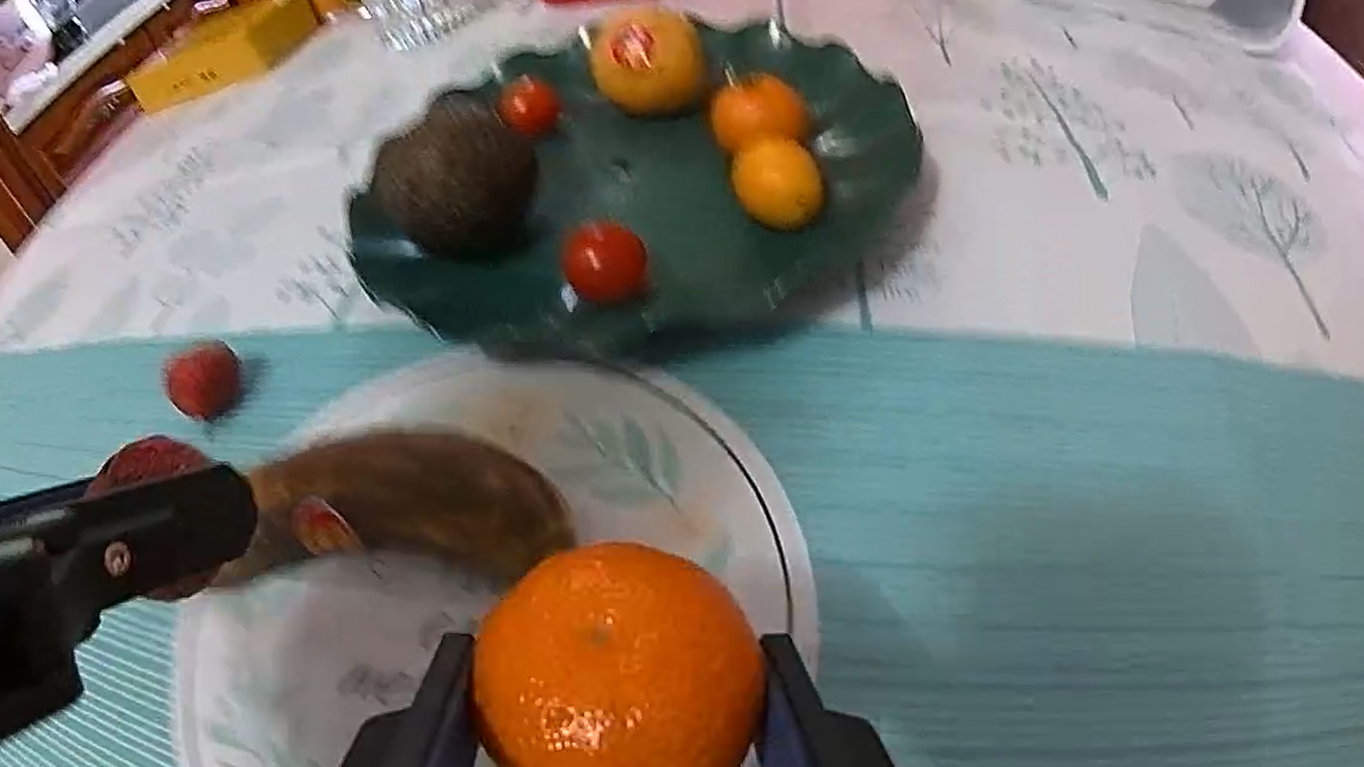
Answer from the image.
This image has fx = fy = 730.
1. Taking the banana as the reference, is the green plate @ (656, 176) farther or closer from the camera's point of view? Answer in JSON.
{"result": "farther"}
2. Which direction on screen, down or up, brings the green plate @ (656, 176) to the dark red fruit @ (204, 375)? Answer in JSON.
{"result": "down"}
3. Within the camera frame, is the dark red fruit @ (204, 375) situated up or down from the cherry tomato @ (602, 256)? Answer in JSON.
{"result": "down"}
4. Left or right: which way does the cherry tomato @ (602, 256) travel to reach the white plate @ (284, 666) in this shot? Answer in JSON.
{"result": "left"}
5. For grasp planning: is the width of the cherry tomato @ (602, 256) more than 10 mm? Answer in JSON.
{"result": true}
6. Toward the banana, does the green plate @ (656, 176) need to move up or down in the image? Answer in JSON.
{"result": "down"}
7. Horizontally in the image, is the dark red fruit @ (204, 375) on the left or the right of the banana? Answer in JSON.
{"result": "left"}
